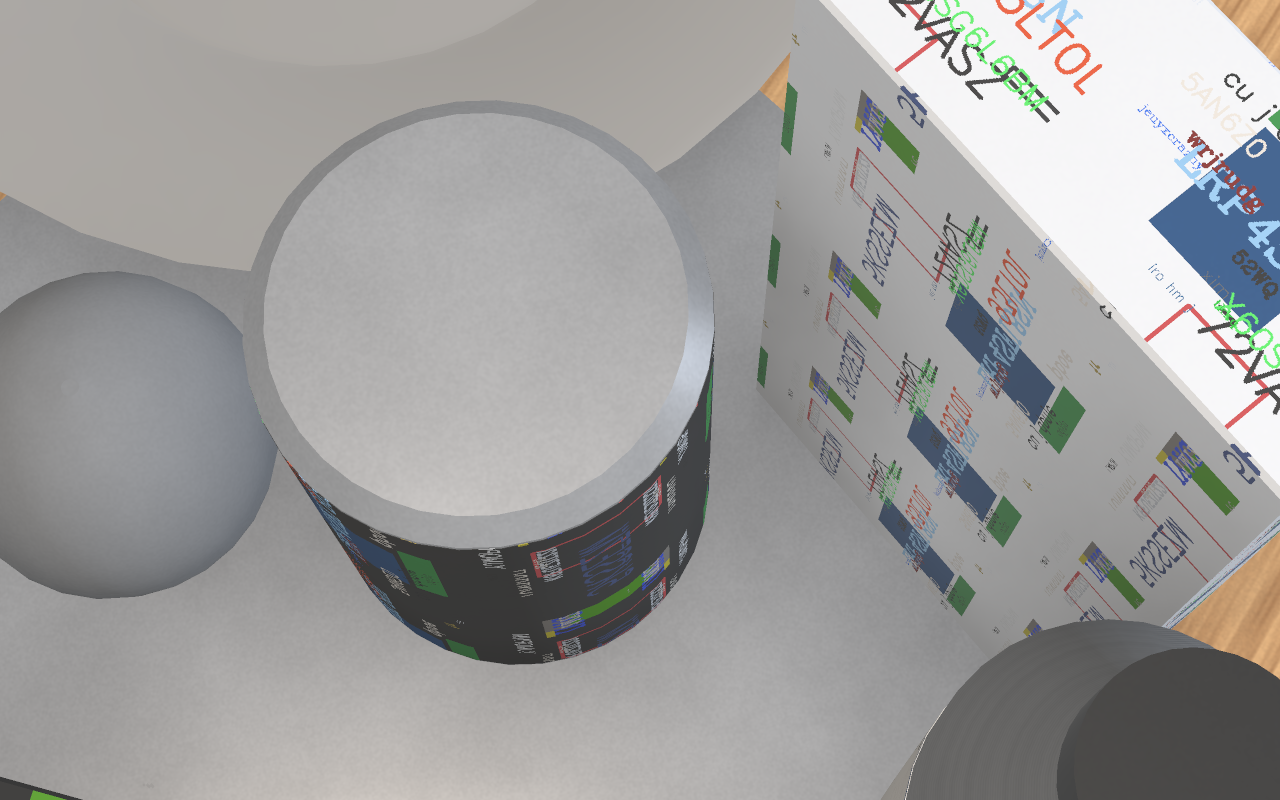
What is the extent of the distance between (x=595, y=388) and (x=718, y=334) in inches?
4.75

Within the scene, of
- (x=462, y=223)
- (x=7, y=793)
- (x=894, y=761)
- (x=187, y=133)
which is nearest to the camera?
(x=462, y=223)

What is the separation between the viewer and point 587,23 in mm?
474

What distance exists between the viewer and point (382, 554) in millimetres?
364

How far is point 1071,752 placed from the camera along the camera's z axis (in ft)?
0.88

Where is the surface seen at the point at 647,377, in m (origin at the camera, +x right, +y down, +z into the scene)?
(0.001, -0.003, 0.345)

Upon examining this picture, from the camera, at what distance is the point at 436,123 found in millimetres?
358

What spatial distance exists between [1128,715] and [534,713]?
0.630 ft

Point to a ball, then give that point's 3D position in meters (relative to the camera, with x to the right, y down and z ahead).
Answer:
(124, 436), at (-0.091, 0.006, 0.397)

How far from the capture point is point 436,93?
1.544 feet

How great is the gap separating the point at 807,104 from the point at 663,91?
5.92 inches

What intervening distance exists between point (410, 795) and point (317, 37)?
0.16m

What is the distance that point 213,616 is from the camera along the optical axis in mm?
448

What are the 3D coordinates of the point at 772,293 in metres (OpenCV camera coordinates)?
(0.023, -0.019, 0.398)

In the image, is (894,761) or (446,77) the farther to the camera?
(446,77)

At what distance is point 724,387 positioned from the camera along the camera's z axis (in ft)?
1.51

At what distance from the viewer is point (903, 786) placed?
0.34m

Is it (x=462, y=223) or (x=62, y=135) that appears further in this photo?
(x=62, y=135)
